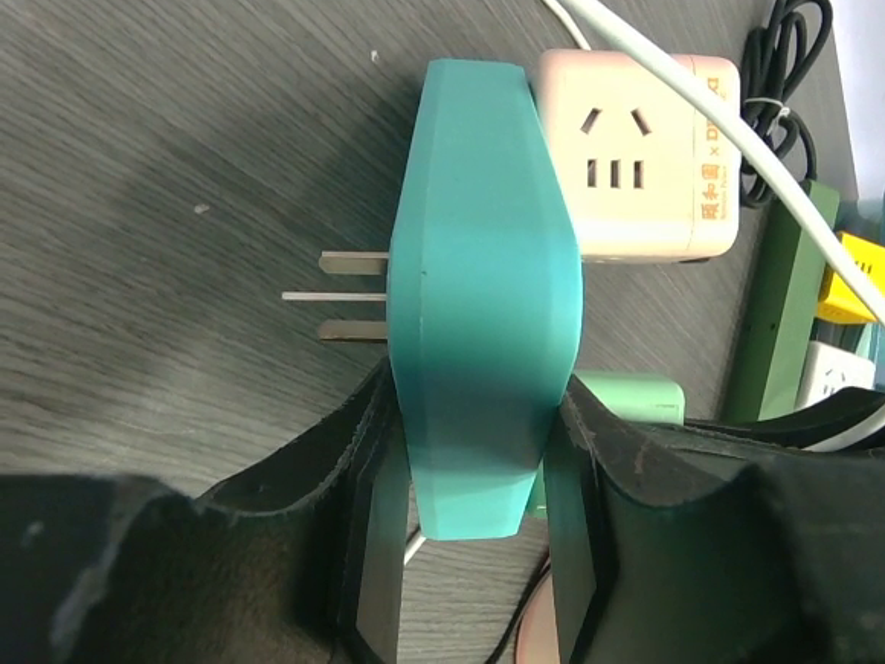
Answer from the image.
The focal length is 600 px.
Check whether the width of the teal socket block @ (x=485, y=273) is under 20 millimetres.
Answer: no
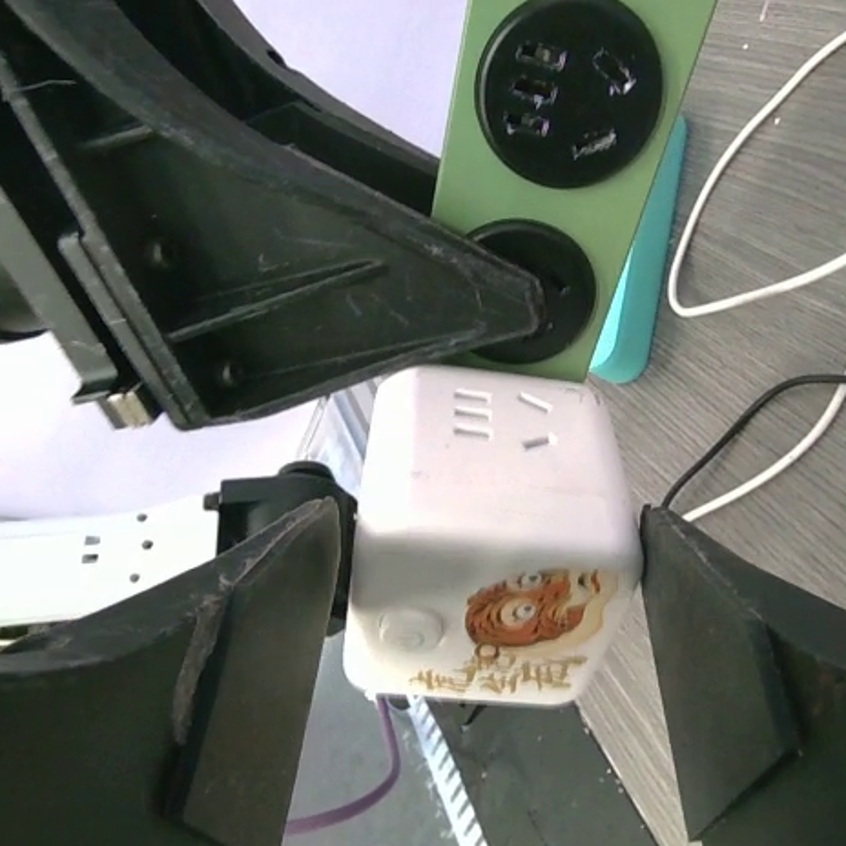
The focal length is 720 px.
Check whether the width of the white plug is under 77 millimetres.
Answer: yes
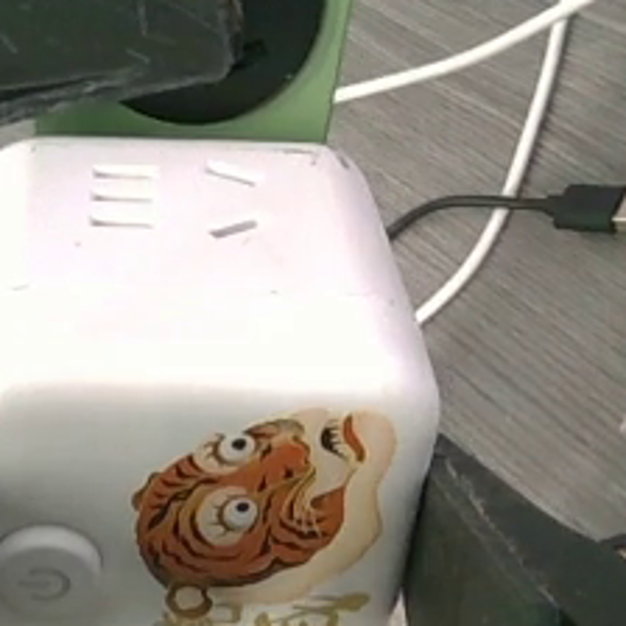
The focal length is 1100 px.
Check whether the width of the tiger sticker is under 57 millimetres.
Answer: yes
